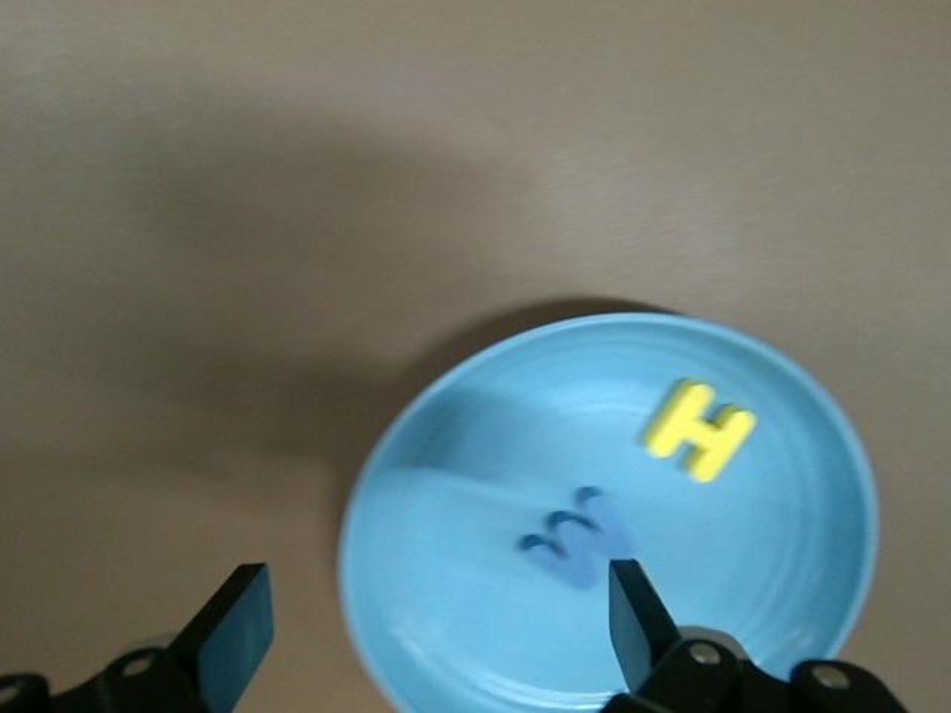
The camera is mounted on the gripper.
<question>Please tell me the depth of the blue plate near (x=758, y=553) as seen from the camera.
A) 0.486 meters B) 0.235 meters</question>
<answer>B) 0.235 meters</answer>
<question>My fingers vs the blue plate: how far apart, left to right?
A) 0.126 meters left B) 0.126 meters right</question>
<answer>B) 0.126 meters right</answer>
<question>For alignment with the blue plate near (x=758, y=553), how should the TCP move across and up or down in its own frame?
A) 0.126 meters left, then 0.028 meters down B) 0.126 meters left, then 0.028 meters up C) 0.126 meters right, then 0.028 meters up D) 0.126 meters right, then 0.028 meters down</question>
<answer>D) 0.126 meters right, then 0.028 meters down</answer>
